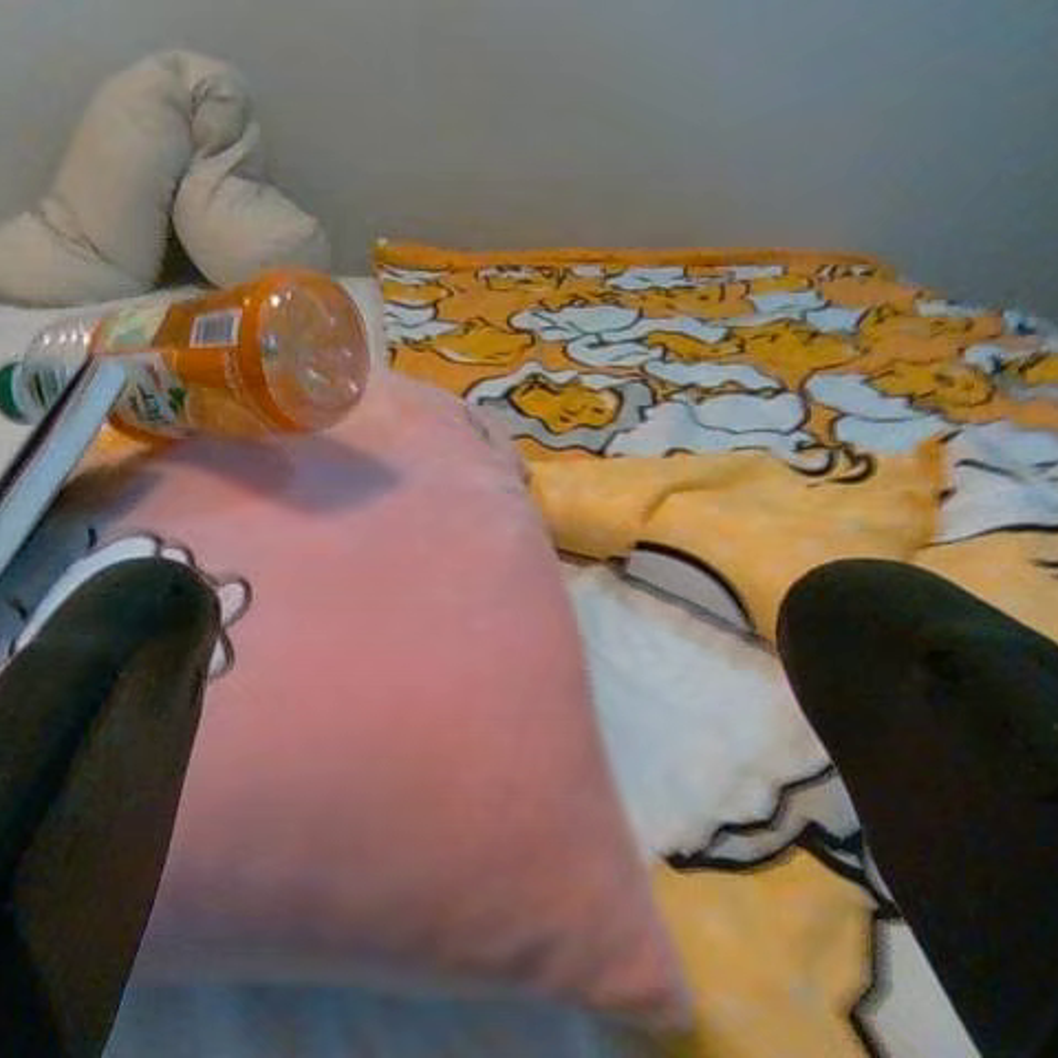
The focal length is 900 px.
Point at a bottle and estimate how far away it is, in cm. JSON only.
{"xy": [263, 353], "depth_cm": 28.1}
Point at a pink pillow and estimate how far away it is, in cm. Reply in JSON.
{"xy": [400, 821], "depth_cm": 23.9}
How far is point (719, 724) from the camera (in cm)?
39.4
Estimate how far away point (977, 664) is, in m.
0.074
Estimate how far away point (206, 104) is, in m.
1.112
